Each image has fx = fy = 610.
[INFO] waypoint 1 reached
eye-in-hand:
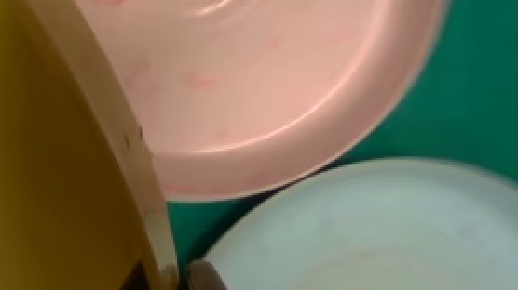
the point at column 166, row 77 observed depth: 22.7cm
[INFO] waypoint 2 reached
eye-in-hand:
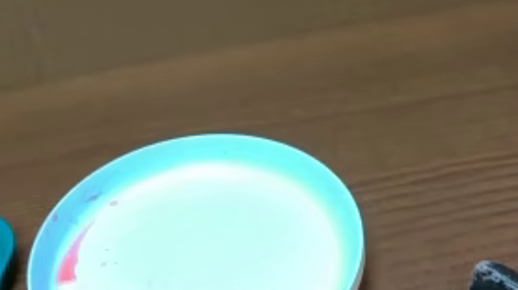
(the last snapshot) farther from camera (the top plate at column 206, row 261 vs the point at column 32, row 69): The point at column 32, row 69
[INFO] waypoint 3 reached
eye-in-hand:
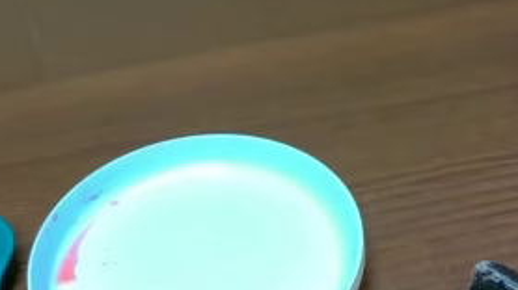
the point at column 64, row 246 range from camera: 36.2cm
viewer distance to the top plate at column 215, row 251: 35.7cm
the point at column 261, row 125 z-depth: 48.2cm
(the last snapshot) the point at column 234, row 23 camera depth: 61.7cm
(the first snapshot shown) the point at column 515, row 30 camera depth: 25.2cm
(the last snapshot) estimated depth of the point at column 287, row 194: 38.2cm
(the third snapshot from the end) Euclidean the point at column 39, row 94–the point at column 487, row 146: 19.9cm
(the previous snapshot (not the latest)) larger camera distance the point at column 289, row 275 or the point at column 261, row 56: The point at column 261, row 56
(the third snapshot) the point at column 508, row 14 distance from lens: 58.2cm
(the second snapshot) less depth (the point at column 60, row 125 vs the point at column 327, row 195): The point at column 327, row 195
